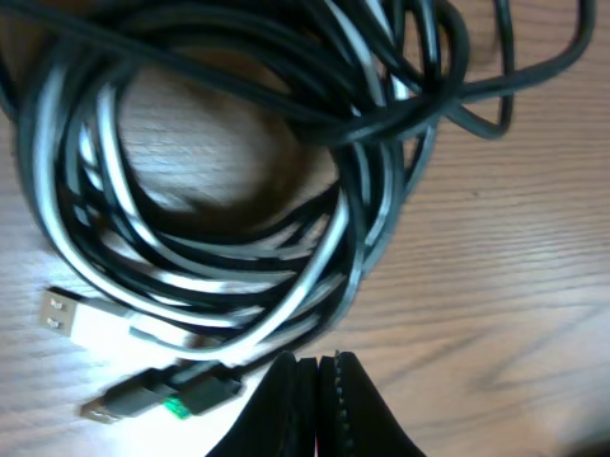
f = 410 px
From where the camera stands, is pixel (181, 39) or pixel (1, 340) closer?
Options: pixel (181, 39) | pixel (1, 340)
pixel (181, 39)

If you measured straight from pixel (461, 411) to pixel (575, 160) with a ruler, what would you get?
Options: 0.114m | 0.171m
0.171m

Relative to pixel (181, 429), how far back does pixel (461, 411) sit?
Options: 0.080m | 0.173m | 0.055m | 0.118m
0.080m

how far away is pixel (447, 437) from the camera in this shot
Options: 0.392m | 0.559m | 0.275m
0.275m

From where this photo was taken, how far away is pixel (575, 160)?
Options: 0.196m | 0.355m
0.196m

